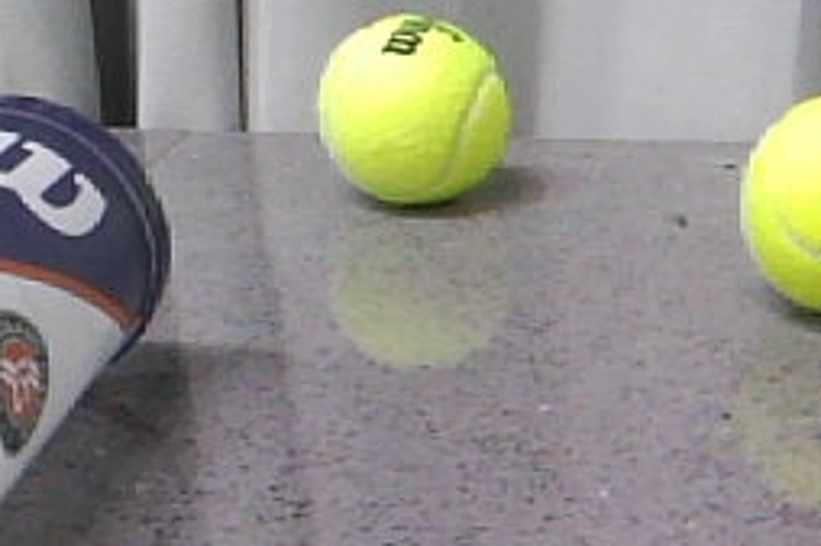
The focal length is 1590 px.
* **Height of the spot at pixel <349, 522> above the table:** 0.0 inches.
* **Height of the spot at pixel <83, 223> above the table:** 2.3 inches.
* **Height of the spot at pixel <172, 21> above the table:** 1.8 inches.
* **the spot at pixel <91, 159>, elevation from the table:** 2.6 inches.
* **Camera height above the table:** 6.8 inches.
